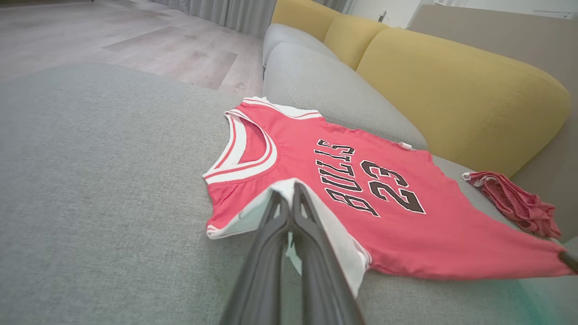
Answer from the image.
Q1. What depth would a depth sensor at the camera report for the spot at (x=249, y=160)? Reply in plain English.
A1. Estimated at 10.4 inches.

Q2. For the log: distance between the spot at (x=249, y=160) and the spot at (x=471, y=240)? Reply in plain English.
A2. 11.7 inches or so.

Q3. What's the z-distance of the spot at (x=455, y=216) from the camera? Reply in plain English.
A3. Estimated at 12.3 inches.

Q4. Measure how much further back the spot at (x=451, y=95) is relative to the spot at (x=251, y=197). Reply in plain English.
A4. 22.0 inches farther.

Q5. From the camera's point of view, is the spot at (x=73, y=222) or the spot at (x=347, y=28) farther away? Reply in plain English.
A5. the spot at (x=347, y=28)

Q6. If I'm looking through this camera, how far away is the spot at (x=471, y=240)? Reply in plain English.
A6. It's about 10.7 inches away.

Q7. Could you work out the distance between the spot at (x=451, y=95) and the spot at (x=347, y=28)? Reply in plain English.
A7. I'd say 58.4 inches.

